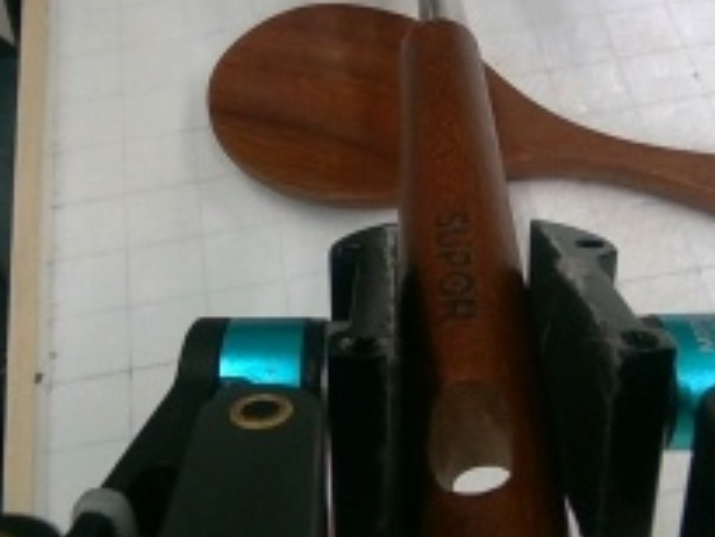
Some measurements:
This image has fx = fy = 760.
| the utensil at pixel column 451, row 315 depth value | 9.8 centimetres |
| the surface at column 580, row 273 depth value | 9.0 centimetres |
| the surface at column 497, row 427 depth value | 8.6 centimetres |
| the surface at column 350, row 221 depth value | 23.4 centimetres |
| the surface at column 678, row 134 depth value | 23.6 centimetres |
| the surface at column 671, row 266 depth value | 21.8 centimetres |
